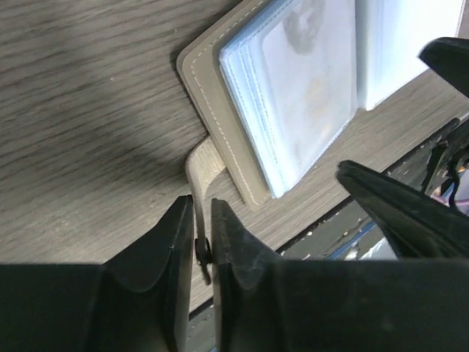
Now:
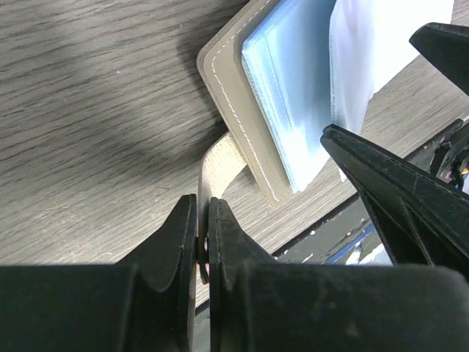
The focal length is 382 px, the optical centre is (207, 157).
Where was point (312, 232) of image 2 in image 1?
[309, 233]
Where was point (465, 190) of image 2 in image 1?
[461, 188]
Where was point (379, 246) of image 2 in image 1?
[376, 245]
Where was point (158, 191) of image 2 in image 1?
[153, 197]
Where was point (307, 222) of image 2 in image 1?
[304, 223]
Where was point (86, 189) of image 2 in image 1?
[80, 196]
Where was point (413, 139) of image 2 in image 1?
[411, 139]
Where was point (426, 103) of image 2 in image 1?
[423, 103]
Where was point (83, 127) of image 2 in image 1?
[76, 135]
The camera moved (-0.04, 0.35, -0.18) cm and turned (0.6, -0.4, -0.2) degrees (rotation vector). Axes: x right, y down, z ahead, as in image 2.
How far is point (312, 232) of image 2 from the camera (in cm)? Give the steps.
In image 1: (309, 233)
Lens distortion: small
With the camera's turn undone = (309, 233) rotated by (-0.6, 0.4, 0.2) degrees = (312, 238)
Parallax in y = 238 - 232 = 6 px, too small to triangulate
Estimated depth ~ 27.5 cm
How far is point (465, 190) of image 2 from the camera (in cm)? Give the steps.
In image 1: (461, 188)
Lens distortion: small
With the camera's turn undone = (461, 188) rotated by (-0.6, 0.4, 0.2) degrees = (465, 193)
Parallax in y = 193 - 190 = 3 px, too small to triangulate
Estimated depth ~ 43.5 cm
